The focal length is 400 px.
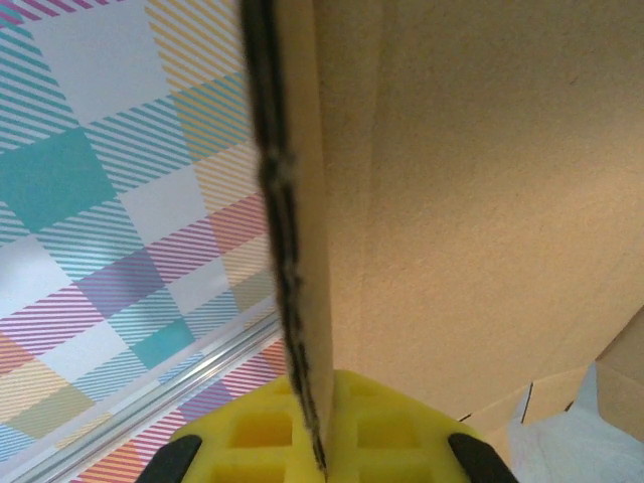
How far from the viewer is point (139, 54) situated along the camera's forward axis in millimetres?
349

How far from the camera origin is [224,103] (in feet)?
1.419

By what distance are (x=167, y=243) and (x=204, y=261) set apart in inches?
3.06

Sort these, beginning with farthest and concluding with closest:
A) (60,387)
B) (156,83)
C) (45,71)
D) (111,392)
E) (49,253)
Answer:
(111,392), (60,387), (49,253), (156,83), (45,71)

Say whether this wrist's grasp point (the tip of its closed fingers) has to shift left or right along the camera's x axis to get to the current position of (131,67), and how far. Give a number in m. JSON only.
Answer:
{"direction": "left", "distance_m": 0.168}

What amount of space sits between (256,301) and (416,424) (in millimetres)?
687

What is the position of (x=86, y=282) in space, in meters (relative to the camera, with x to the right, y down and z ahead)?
(-0.276, 0.047, 0.468)

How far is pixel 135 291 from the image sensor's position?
529 millimetres

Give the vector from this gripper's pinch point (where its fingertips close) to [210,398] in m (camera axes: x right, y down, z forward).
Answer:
(-0.198, 0.252, 0.632)

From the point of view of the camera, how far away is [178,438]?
0.211 feet

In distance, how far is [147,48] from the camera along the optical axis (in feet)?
1.147

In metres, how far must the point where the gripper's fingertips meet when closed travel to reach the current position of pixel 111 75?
0.361

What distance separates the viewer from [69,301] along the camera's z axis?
47.1 centimetres

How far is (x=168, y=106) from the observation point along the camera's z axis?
39.5 centimetres

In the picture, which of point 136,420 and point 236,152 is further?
point 136,420

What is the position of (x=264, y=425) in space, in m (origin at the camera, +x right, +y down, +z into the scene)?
(-0.010, 0.033, 0.071)

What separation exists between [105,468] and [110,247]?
43.2 cm

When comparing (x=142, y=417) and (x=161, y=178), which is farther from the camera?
(x=142, y=417)

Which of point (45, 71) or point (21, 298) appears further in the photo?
point (21, 298)

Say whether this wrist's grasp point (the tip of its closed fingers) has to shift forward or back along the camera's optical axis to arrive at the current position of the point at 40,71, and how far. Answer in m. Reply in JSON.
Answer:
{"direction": "forward", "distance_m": 0.220}

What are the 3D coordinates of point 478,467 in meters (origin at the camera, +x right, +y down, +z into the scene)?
(0.023, 0.032, 0.055)

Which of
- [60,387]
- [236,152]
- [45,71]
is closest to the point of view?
[45,71]

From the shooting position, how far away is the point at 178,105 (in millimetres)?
401

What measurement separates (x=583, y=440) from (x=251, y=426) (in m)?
0.455

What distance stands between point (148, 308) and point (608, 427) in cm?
55.3

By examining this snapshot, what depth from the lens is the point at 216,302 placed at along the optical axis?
66.1 centimetres

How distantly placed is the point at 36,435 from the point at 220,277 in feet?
1.170
